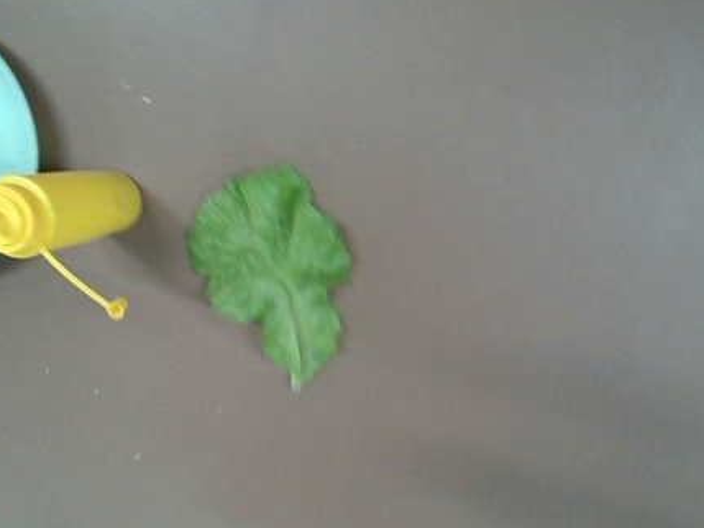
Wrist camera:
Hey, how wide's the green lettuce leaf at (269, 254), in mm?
137
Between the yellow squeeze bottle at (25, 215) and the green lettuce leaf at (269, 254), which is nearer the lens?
yellow squeeze bottle
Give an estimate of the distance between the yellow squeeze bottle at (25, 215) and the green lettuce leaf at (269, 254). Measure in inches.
7.1
